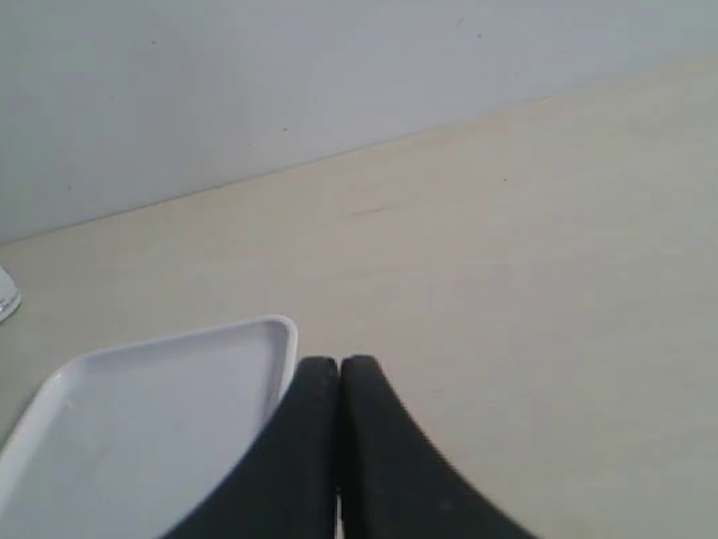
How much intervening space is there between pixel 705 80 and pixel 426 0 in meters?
0.263

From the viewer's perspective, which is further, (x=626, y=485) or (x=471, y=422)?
(x=471, y=422)

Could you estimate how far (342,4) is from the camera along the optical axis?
24.21 inches

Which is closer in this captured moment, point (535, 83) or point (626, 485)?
point (626, 485)

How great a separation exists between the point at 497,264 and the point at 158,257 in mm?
317

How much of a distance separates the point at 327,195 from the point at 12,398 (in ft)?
1.011

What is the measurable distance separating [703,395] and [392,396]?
292 millimetres

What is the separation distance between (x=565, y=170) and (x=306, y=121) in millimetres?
268

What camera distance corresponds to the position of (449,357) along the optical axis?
1.340 ft

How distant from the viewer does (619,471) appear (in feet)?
1.051

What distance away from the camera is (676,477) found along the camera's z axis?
31.1cm

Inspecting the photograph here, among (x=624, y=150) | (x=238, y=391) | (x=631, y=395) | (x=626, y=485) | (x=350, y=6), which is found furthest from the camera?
(x=350, y=6)

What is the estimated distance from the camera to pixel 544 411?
35.8cm

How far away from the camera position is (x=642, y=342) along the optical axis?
0.380 m

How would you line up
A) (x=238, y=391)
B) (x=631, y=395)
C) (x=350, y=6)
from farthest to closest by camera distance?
(x=350, y=6) > (x=238, y=391) > (x=631, y=395)

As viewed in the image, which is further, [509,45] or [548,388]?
[509,45]

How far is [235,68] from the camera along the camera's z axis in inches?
25.50

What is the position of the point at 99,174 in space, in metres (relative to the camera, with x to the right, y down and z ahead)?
(-0.280, -0.102, 0.713)

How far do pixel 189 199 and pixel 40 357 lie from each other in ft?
0.799

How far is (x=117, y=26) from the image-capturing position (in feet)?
2.034

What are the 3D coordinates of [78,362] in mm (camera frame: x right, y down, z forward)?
(-208, 69, 498)

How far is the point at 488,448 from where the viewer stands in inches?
13.72

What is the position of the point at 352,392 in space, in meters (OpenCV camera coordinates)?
(-0.001, 0.018, 0.102)
